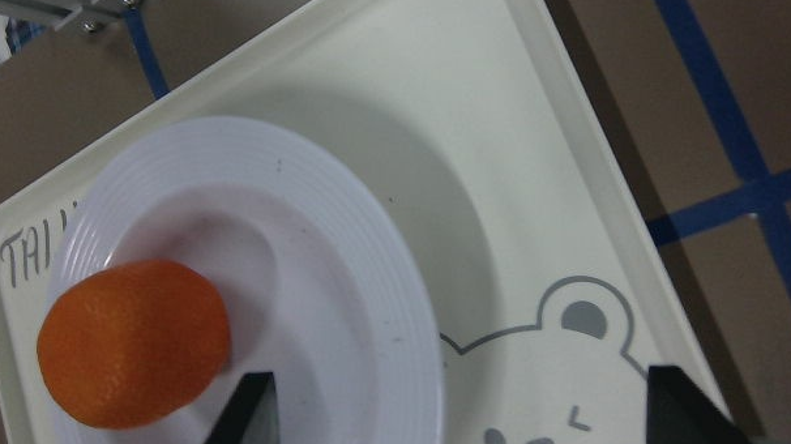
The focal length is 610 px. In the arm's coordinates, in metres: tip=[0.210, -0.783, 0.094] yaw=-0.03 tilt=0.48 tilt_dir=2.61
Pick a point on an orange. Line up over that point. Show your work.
Orange: pixel (136, 340)
Where the gripper would land: (535, 330)
Offset right in the picture ≈ -0.146 m
Offset up in the picture ≈ -0.001 m
Picture right, in the arm's axes = (cos(yaw), sin(yaw)) = (cos(-0.03), sin(-0.03)) = (1.000, -0.030)
Picture up, in the arm's axes = (-sin(yaw), cos(yaw)) = (0.030, 1.000)
Move = offset right × picture right + offset up × picture up = -0.146 × (1.000, -0.030) + (-0.001) × (0.030, 1.000) = (-0.146, 0.003) m
Goal = tip + move = (0.210, -0.783) + (-0.146, 0.003) = (0.064, -0.780) m
Length of the move = √((-0.146)² + 0.003²) = 0.146 m
Lined up already (within 0.02 m)? 0.146 ≥ 0.02, so no
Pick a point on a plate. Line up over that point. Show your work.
Plate: pixel (236, 199)
Where the gripper would land: (535, 330)
Offset right in the picture ≈ -0.132 m
Offset up in the picture ≈ 0.056 m
Picture right, in the arm's axes = (cos(yaw), sin(yaw)) = (cos(-0.03), sin(-0.03)) = (1.000, -0.030)
Picture up, in the arm's axes = (-sin(yaw), cos(yaw)) = (0.030, 1.000)
Move = offset right × picture right + offset up × picture up = -0.132 × (1.000, -0.030) + 0.056 × (0.030, 1.000) = (-0.130, 0.060) m
Goal = tip + move = (0.210, -0.783) + (-0.130, 0.060) = (0.080, -0.723) m
Length of the move = √((-0.130)² + 0.060²) = 0.143 m
Lined up already (within 0.02 m)? 0.143 ≥ 0.02, so no
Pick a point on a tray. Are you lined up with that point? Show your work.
Tray: pixel (426, 71)
Where the gripper would land: (535, 330)
Offset right in the picture ≈ -0.041 m
Offset up in the picture ≈ 0.109 m
Picture right, in the arm's axes = (cos(yaw), sin(yaw)) = (cos(-0.03), sin(-0.03)) = (1.000, -0.030)
Picture up, in the arm's axes = (-sin(yaw), cos(yaw)) = (0.030, 1.000)
Move = offset right × picture right + offset up × picture up = -0.041 × (1.000, -0.030) + 0.109 × (0.030, 1.000) = (-0.038, 0.110) m
Goal = tip + move = (0.210, -0.783) + (-0.038, 0.110) = (0.172, -0.673) m
Length of the move = √((-0.038)² + 0.110²) = 0.116 m
Lined up (within 0.02 m)? 0.116 ≥ 0.02, so no
